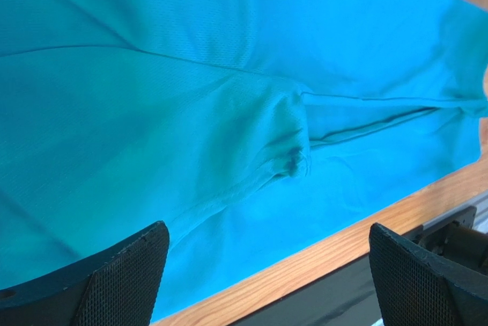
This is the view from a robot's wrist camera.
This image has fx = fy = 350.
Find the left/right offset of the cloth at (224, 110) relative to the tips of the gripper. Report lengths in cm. 2.8 cm left, roughly.
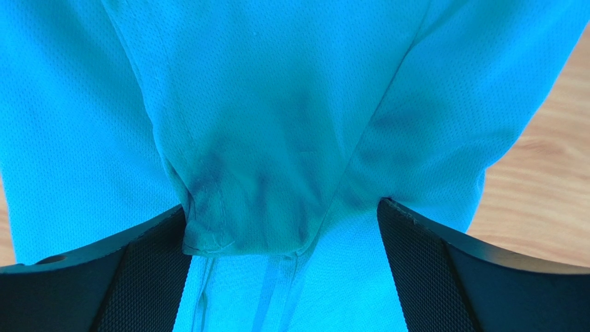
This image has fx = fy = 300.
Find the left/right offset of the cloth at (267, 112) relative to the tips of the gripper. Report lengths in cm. 1.0 cm left, roughly.
